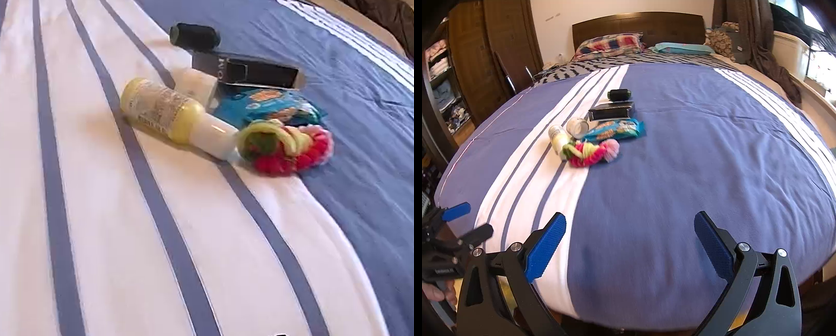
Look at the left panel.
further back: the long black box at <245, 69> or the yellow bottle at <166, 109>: long black box
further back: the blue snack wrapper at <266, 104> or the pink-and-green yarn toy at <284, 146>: blue snack wrapper
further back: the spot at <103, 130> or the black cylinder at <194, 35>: black cylinder at <194, 35>
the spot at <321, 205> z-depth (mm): 220
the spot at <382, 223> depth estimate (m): 0.223
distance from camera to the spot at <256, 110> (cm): 26.4
